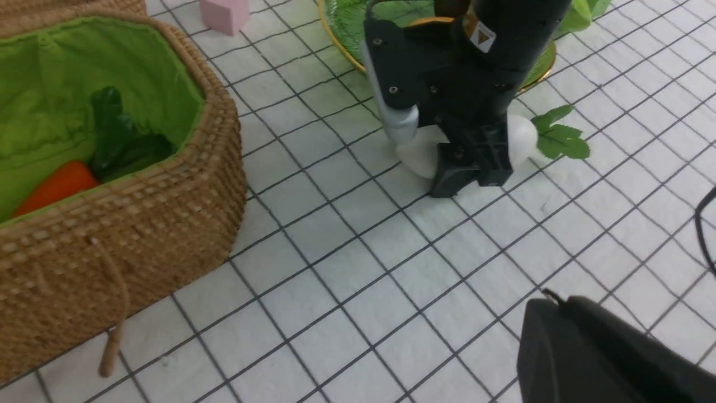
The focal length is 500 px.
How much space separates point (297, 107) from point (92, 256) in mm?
256

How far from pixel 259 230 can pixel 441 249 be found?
0.153 metres

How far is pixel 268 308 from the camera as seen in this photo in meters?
0.379

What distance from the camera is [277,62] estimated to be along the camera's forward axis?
52.1cm

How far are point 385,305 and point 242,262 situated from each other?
0.117 metres

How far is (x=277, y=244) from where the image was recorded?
0.409 m

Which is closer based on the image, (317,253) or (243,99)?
(317,253)

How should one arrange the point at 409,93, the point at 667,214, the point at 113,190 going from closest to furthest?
1. the point at 113,190
2. the point at 409,93
3. the point at 667,214

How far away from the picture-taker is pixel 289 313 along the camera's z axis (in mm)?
379

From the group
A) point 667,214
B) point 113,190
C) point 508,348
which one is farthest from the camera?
point 667,214

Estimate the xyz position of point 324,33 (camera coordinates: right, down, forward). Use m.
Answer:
(-0.042, -0.190, 0.554)

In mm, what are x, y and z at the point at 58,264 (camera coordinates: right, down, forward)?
(-164, 31, 274)

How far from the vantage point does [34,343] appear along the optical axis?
0.315 meters

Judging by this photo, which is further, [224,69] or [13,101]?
[224,69]

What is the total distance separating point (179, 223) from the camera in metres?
0.310

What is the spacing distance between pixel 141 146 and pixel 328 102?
0.187m

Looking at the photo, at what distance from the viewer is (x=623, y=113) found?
0.553 m

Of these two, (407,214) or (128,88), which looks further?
(407,214)

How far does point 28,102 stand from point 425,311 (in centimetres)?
32.7

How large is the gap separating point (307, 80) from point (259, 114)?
0.068m

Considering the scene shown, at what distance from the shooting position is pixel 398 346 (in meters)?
0.377

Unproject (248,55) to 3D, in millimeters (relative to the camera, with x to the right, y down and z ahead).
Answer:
(-117, -157, 521)

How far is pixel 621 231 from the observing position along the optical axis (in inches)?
18.25
